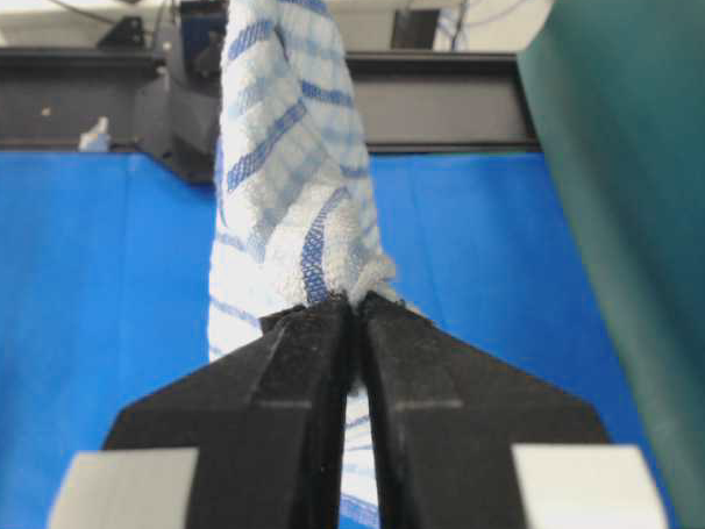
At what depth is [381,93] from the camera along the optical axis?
774 mm

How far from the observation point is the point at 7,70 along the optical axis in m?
0.732

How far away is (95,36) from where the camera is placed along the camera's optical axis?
838 mm

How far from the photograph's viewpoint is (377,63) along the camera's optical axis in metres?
0.769

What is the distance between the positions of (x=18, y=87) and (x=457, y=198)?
1.418 feet

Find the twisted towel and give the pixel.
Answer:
[283,137]

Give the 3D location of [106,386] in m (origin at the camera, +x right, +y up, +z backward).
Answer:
(-0.190, -0.094, -0.583)

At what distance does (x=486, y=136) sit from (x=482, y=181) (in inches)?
1.97

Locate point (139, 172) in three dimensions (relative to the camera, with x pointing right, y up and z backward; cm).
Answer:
(-19.4, 8.3, -68.8)

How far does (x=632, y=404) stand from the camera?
2.013 feet

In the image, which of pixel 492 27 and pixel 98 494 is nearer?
pixel 98 494

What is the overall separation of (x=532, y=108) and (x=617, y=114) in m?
0.142

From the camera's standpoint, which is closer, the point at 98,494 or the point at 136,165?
the point at 98,494

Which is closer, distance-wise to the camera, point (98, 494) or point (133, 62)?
point (98, 494)

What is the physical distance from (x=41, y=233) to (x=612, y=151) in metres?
0.489

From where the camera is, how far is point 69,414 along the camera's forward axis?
565 millimetres

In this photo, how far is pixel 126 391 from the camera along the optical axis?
1.913ft

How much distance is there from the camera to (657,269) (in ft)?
1.903
